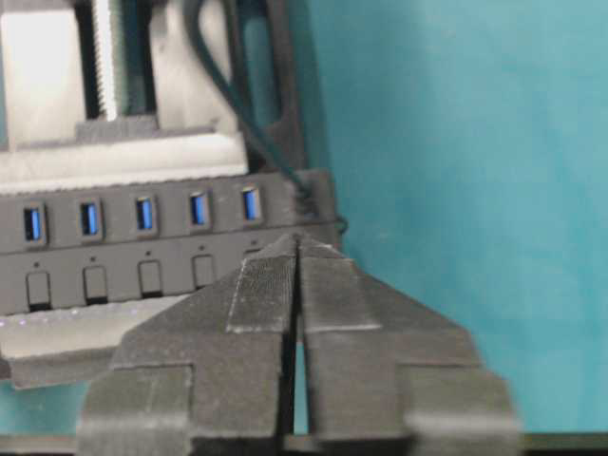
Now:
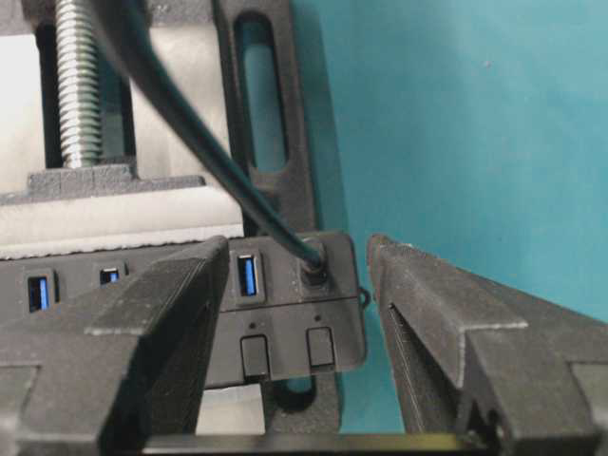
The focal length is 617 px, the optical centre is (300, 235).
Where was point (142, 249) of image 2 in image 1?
[166, 183]
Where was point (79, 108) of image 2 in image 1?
[113, 73]
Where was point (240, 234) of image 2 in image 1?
[243, 172]
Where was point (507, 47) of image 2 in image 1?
[468, 19]
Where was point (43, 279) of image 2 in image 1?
[91, 205]
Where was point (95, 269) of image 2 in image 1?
[131, 198]
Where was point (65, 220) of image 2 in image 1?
[106, 161]
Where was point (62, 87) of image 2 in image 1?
[98, 56]
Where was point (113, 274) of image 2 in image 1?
[146, 202]
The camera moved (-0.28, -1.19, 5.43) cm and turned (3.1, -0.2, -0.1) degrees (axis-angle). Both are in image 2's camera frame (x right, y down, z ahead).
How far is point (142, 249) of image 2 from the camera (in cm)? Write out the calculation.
Same point in image 1: (166, 183)
Lens distortion: small
With the camera's turn undone = (166, 183) rotated by (-3.1, 0.2, 0.1) degrees = (169, 216)
Shift in y = 216 - 249 = -33 px
Pixels from centre = 216 - 235 = -19 px
Depth = (focal length * move down - pixels from centre * move ahead) / shift = (617 * (-1.19) - (-19) * 5.43) / (-33) = (-734.23 - (-103.17)) / (-33) = -631.06 / (-33) = 19.1 cm
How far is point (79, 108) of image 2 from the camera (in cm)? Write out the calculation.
Same point in image 1: (113, 73)
Lens distortion: small
With the camera's turn undone = (113, 73) rotated by (-3.1, 0.2, 0.1) degrees = (118, 108)
Shift in x = 118 - 79 = 39 px
Pixels from centre = 118 - 300 = -182 px
Depth = (focal length * move right - pixels from centre * move ahead) / shift = (617 * (-0.28) - (-182) * 5.43) / 39 = (-172.76 - (-988.26)) / 39 = 815.5 / 39 = 20.9 cm
